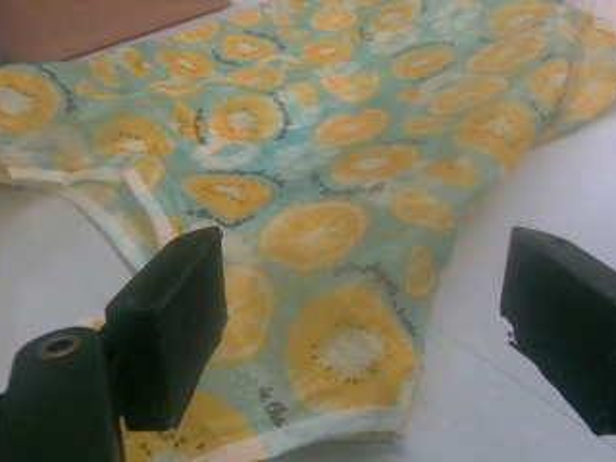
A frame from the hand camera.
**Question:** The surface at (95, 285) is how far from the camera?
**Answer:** 20.9 cm.

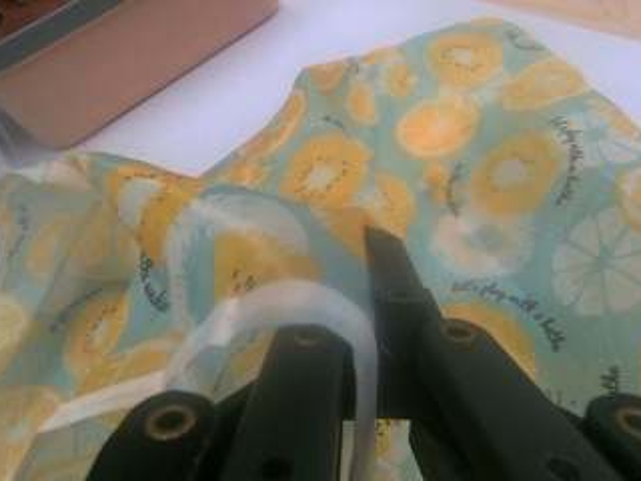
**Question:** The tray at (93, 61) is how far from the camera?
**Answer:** 31.7 cm.

